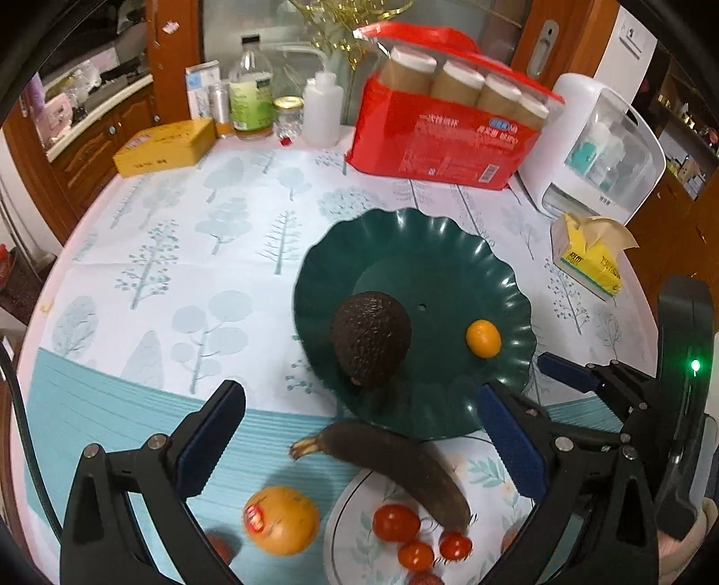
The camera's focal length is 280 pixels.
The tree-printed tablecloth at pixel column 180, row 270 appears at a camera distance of 25.3 centimetres.
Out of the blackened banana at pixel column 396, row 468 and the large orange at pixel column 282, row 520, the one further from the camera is the blackened banana.
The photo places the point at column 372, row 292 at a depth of 20.3 centimetres.
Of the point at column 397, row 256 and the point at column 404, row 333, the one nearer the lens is the point at column 404, row 333.
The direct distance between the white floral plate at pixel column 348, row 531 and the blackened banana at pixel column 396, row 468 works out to 7.0 centimetres.
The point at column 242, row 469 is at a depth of 17.5 centimetres.
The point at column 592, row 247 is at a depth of 29.9 centimetres.
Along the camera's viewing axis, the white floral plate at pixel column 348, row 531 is 16.1 centimetres out.
